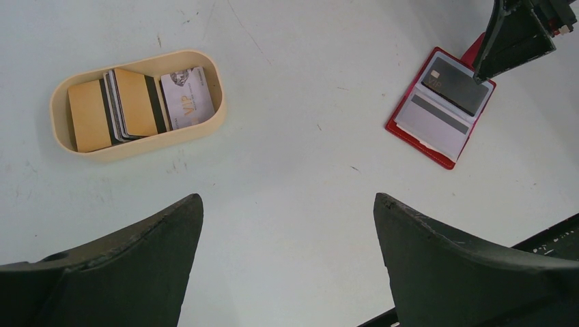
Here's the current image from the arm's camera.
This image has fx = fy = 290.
> Suppose a hand presses on the camera-view left side of the dark credit card at pixel (447, 81) and shoves it sideways; will the dark credit card at pixel (447, 81) go away from the gripper or toward the gripper?
away from the gripper
> Which direction, right or left, would you tug the card holder at pixel (435, 117) to get it nearer the middle of the image?
left
